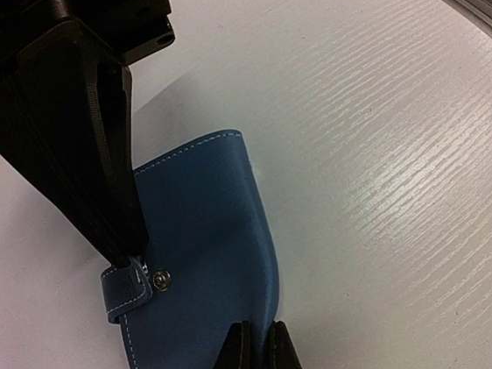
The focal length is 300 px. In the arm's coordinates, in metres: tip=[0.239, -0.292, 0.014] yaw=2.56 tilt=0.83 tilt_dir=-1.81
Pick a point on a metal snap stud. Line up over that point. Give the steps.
Metal snap stud: pixel (161, 279)
Going straight down, the gripper lands at: (268, 330)
Error right in the image ≈ -0.040 m
Error up in the image ≈ 0.019 m
Image right, in the arm's axes = (cos(yaw), sin(yaw)) = (cos(2.56), sin(2.56)) = (-0.836, 0.549)
Image up, in the arm's axes = (-sin(yaw), cos(yaw)) = (-0.549, -0.836)
Move = error right · image right + error up · image up = -0.040 · (-0.836, 0.549) + 0.019 · (-0.549, -0.836) = (0.023, -0.038) m
New position = tip + move = (0.239, -0.292) + (0.023, -0.038) = (0.262, -0.330) m
Distance to move = √(0.023² + (-0.038)²) = 0.044 m
Lined up already (within 0.02 m)? 0.044 ≥ 0.02, so no
